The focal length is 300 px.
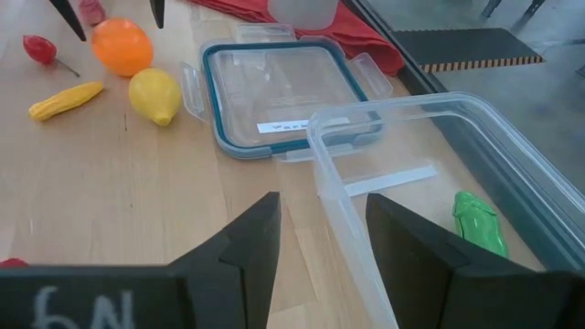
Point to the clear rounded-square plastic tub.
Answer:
[512,164]

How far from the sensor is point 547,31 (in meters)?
2.50

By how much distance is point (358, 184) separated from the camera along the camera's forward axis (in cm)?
26.7

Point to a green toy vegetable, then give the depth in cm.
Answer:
[477,222], 22.3 cm

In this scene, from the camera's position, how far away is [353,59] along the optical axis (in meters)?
0.37

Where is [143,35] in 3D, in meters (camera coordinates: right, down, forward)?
(-0.145, -0.125, 0.288)

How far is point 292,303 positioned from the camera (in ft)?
0.64

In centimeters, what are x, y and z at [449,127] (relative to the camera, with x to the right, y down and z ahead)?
(16.5, -3.8, 31.0)

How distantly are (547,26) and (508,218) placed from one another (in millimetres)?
3317

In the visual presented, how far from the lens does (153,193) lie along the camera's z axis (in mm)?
232

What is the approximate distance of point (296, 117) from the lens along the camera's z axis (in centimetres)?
30.0

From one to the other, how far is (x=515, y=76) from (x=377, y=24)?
2.21 meters

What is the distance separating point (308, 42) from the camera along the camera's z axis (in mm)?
379

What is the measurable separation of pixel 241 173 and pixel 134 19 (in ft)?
0.89

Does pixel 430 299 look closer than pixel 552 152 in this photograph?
Yes

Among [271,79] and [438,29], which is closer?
[271,79]

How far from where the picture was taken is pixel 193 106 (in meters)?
0.27

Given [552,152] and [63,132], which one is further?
[552,152]

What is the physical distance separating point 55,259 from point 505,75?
100.39 inches
